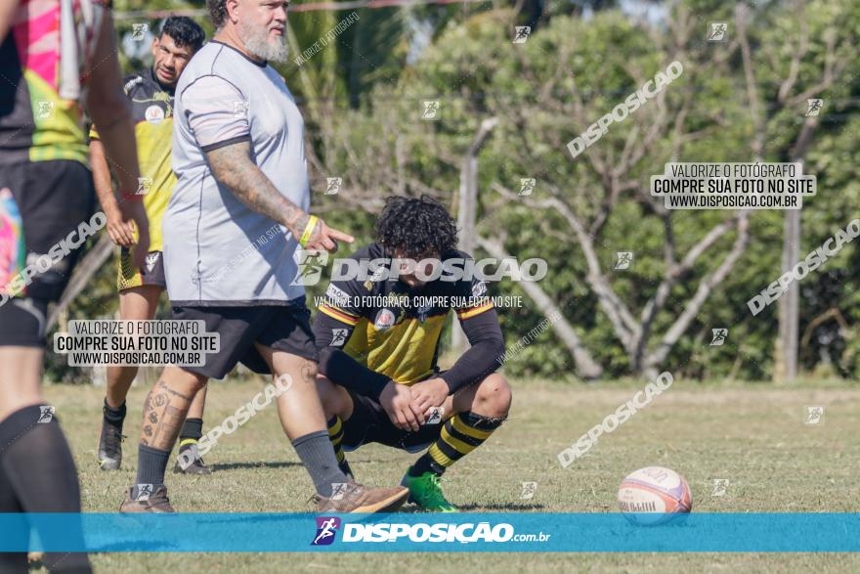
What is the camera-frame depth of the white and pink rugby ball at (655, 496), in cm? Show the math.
Edge pixels: (617, 496), (692, 496)
Real size across the view ≈ 31.7 cm
Apparent size = 692 − 617 = 75 px
Focal length ≈ 2590 px
Distance = focal length × real size / apparent size = 2590 × 31.7 / 75 = 1094.7 cm
